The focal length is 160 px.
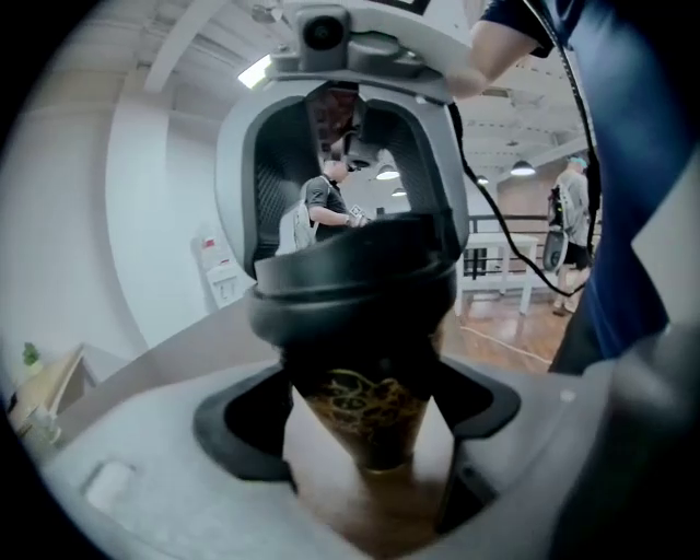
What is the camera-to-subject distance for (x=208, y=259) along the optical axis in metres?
1.164

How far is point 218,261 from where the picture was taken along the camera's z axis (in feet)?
4.007

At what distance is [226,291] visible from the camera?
125.9cm
